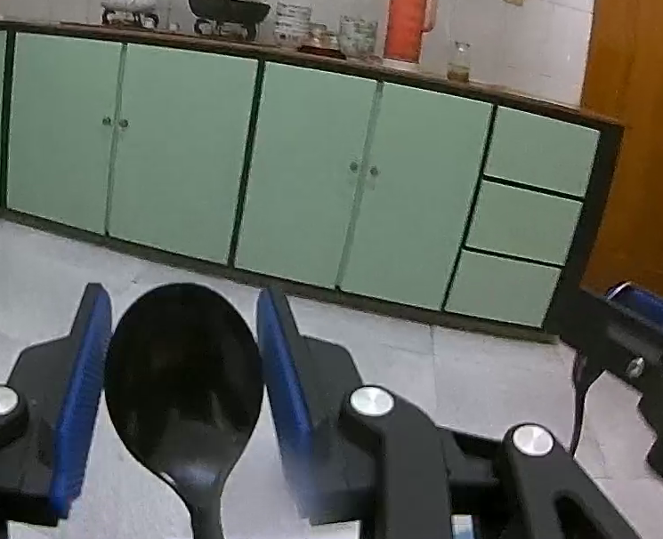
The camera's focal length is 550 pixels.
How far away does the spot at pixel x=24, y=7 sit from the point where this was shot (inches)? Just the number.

80.9

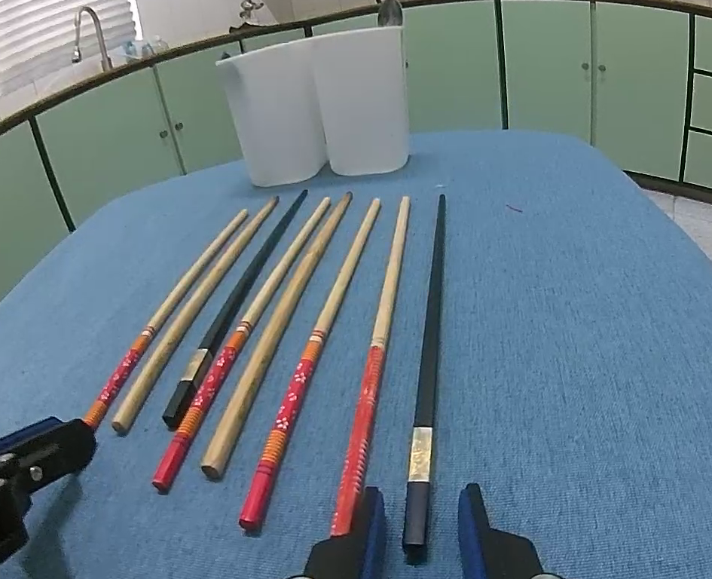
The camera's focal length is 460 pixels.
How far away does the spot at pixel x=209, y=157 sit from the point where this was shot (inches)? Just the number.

69.4

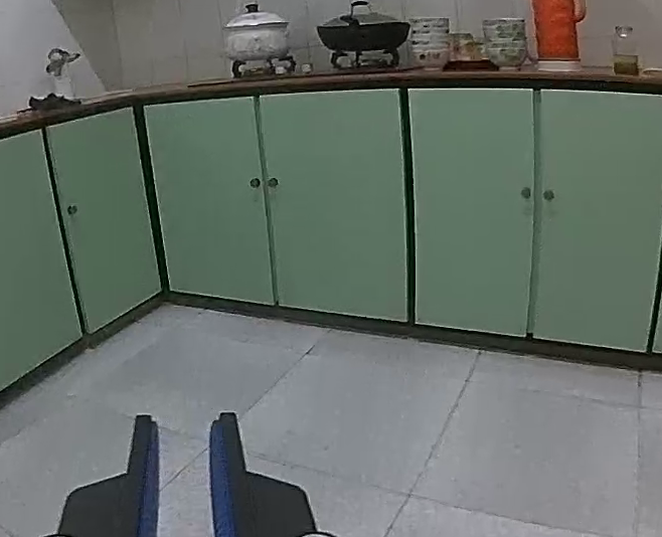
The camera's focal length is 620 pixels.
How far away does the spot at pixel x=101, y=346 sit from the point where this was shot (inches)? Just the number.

77.5

